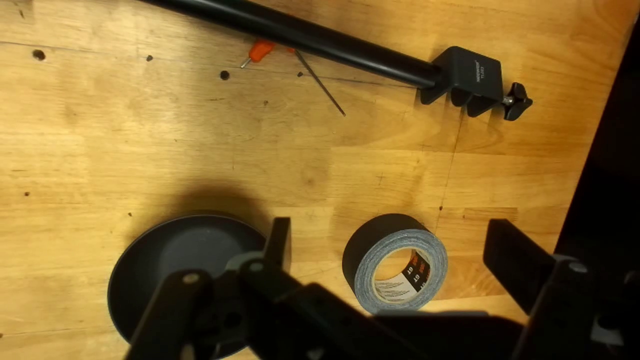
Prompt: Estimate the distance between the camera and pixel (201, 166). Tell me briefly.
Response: Looks like 39.4 cm.

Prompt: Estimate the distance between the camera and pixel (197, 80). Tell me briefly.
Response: Looks like 36.4 cm.

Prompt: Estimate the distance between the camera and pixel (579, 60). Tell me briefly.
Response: Looks like 47.7 cm.

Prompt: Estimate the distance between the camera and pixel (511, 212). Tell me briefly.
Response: Looks like 53.5 cm.

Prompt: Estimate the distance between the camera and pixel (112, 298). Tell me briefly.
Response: Looks like 34.5 cm.

